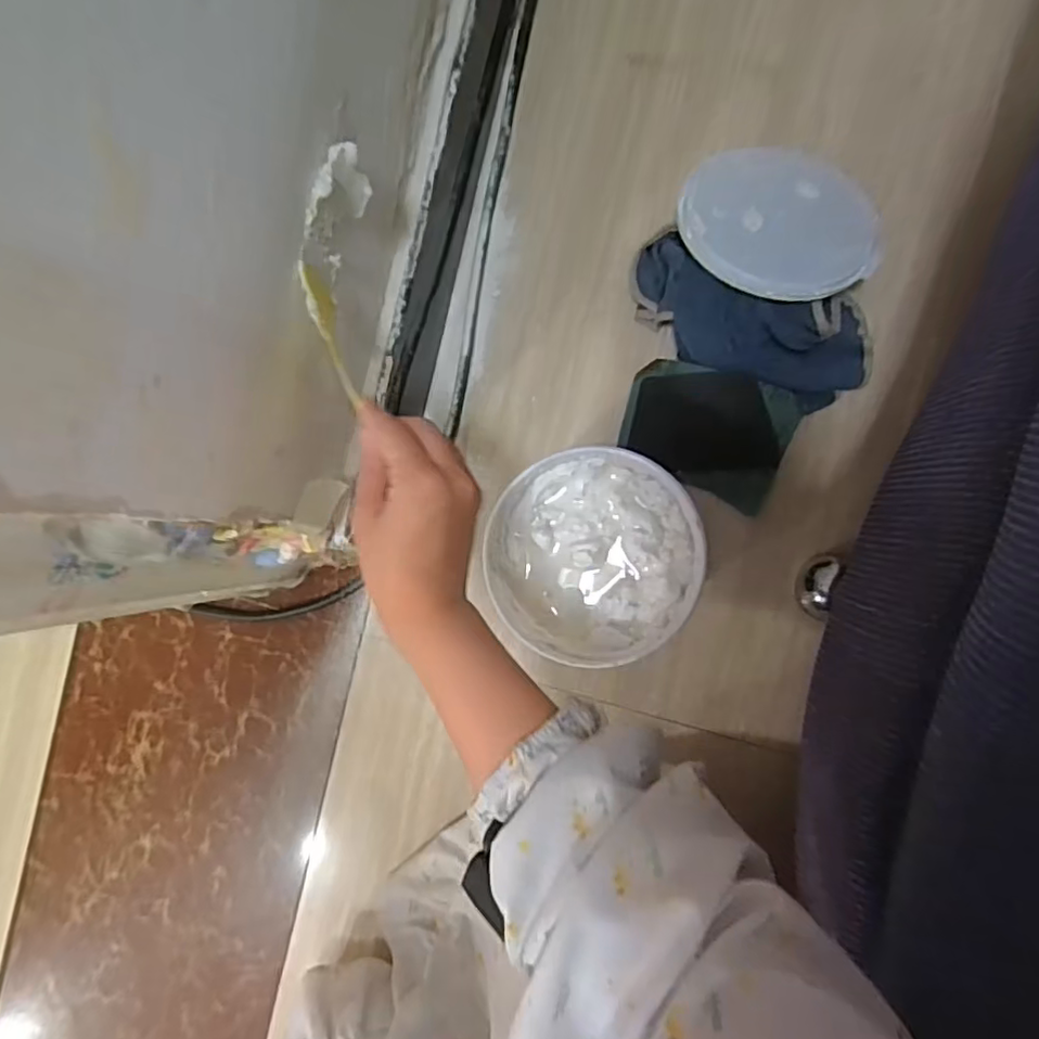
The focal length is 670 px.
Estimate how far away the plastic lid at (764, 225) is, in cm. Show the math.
Endpoints: (675, 224), (878, 224)
Physical span ≈ 16.3 cm
Span in pixels = 878 - 675 = 203 px
Distance from the camera = focal length · physical span / span in pixels = 670 · 16.3 / 203 = 53.8 cm
